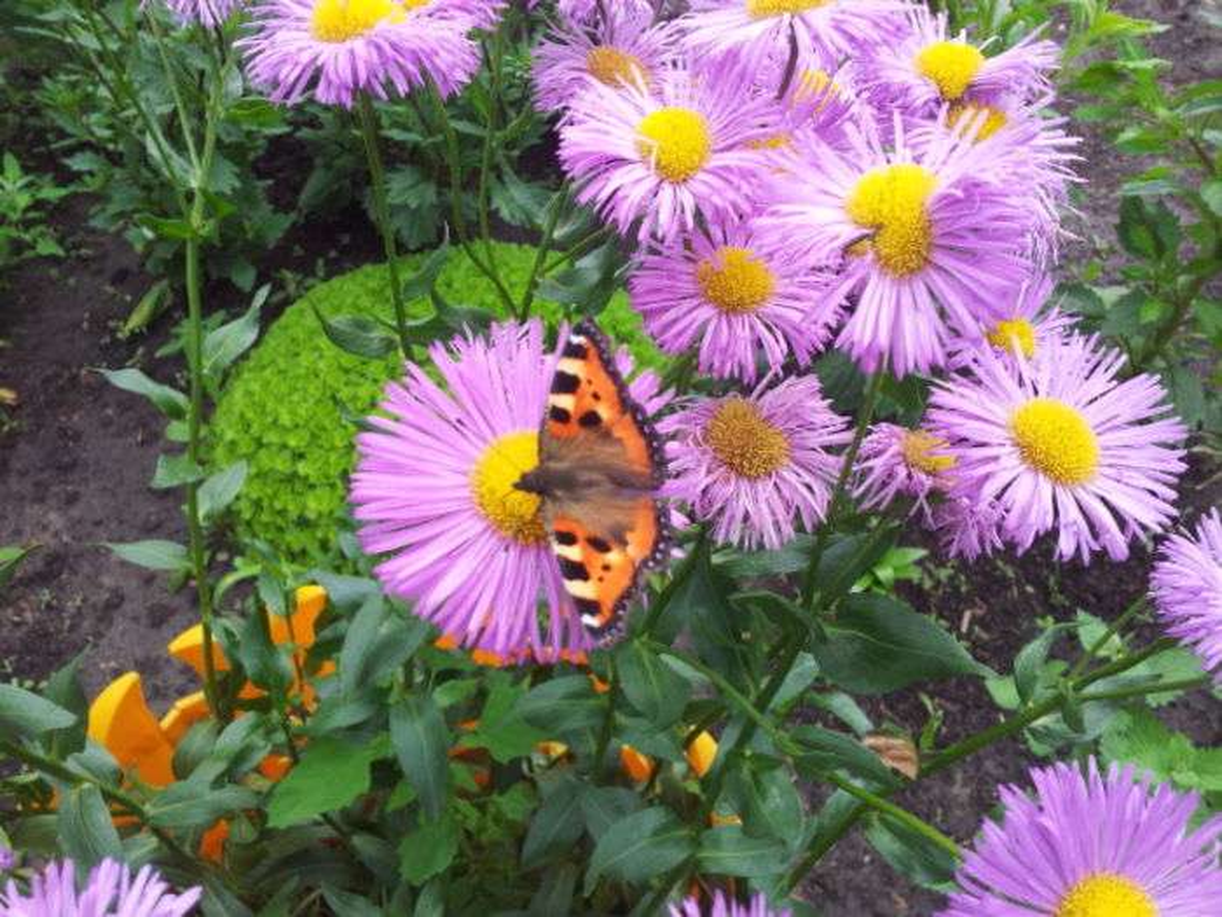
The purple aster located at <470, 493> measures two inches across.
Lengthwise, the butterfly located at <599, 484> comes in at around two inches.
